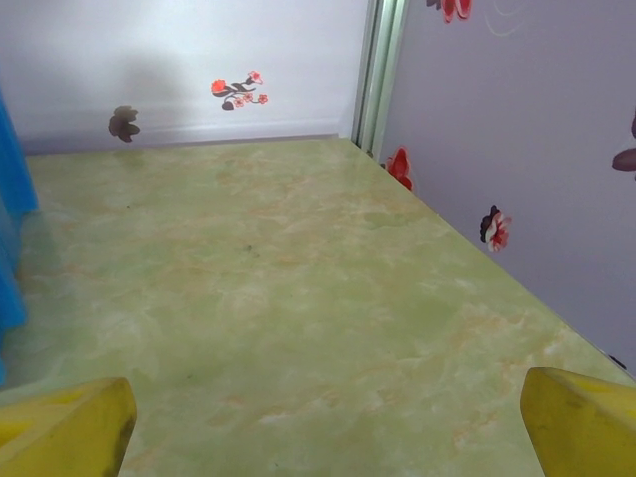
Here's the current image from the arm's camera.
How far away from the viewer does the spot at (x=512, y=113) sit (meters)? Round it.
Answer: 0.36m
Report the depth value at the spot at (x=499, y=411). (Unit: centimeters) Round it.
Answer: 20cm
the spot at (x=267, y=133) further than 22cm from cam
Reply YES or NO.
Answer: YES
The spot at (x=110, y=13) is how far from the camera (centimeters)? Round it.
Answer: 39cm
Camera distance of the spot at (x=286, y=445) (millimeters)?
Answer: 180mm
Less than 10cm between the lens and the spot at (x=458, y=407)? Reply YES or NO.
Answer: NO
